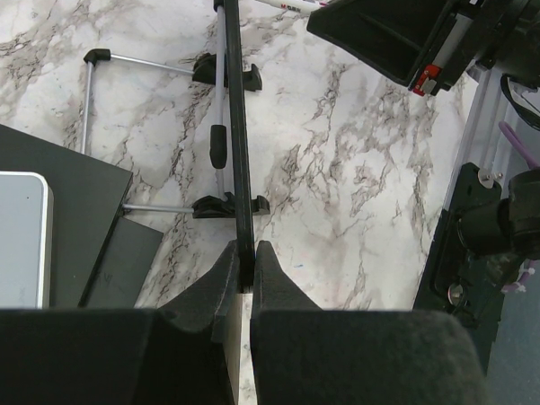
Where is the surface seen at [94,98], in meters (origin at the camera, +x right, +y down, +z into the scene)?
(-0.163, -0.097, 0.323)

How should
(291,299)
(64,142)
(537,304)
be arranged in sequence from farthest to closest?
(537,304) → (64,142) → (291,299)

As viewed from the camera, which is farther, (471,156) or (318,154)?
(471,156)

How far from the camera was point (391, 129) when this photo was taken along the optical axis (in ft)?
1.496

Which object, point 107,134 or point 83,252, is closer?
point 83,252

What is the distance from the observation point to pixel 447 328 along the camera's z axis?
0.034m

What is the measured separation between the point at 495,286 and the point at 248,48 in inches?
16.67

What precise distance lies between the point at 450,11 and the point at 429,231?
1.009ft

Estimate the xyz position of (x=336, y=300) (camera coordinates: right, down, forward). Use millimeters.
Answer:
(69, 102, 365)

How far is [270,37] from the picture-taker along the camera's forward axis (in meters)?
0.420

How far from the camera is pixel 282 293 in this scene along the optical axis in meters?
0.090

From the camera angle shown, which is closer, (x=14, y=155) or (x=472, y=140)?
(x=14, y=155)

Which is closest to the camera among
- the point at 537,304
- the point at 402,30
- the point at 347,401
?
the point at 347,401

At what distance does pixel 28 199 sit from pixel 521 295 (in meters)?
0.560

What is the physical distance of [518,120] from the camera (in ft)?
1.840

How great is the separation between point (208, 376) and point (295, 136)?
1.169ft

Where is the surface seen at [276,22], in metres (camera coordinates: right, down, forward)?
(0.008, -0.221, 0.430)

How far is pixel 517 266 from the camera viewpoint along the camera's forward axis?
46.7 cm

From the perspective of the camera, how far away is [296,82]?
0.418 meters

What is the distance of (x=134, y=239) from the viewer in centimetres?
28.1

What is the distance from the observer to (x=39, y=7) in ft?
1.067

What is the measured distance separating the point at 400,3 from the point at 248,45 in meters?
0.237

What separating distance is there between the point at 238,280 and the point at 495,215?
392 millimetres
